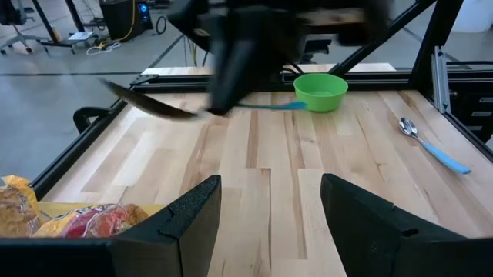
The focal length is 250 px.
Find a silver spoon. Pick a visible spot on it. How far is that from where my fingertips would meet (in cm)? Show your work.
Where the fingertips would meet: pixel (271, 184), depth: about 11.0 cm
Silver spoon: pixel (408, 128), depth: about 47.9 cm
Forward = object depth - fingertip depth = 47.9 - 11.0 = 36.9 cm
Right of the fingertips: about 29.9 cm
Down from the fingertips: about -4.4 cm
Distance = sqrt(forward^2 + right^2 + down^2) = sqrt(36.9^2 + 29.9^2 + (-4.4)^2) = 47.7 cm
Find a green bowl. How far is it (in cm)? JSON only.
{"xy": [320, 88], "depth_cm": 60.6}
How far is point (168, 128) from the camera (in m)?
0.53
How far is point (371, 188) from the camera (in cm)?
37.7
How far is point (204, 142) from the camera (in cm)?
48.7
